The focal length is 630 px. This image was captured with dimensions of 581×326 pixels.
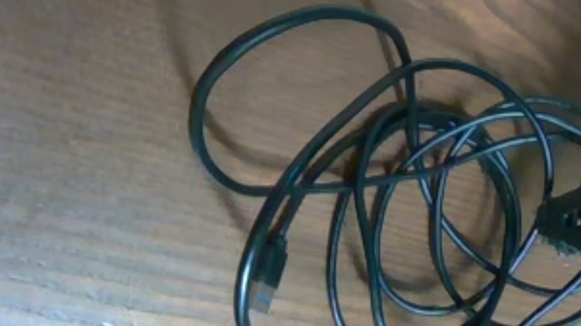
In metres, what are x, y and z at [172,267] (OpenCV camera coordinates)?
(-0.048, 0.045, 0.277)

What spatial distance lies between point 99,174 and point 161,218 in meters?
0.029

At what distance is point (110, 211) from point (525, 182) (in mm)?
220

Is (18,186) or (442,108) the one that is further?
(442,108)

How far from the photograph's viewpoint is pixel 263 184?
29.1cm

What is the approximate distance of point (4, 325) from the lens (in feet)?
0.838

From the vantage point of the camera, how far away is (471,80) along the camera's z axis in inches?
13.07

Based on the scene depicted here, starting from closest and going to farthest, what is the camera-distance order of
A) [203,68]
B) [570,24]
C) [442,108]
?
[203,68]
[442,108]
[570,24]

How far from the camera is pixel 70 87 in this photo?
26.4 centimetres

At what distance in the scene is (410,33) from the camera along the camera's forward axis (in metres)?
0.318

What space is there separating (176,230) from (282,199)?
0.048 meters

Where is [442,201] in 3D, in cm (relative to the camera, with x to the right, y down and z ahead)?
(8.1, 2.0, 32.6)

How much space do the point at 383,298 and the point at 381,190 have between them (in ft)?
0.181

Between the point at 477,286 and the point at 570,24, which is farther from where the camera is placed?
the point at 570,24

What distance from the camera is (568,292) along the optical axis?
34.2 cm

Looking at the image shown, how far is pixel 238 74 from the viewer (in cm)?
28.7

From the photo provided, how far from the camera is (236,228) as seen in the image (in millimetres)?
287

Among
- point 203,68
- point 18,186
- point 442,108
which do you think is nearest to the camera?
point 18,186

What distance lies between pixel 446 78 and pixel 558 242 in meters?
0.104

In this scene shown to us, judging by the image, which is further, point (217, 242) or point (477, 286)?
point (477, 286)

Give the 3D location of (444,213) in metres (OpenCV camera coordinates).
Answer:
(0.083, 0.027, 0.327)

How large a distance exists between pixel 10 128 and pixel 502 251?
24.2cm

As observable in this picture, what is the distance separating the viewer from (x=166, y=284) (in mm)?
276
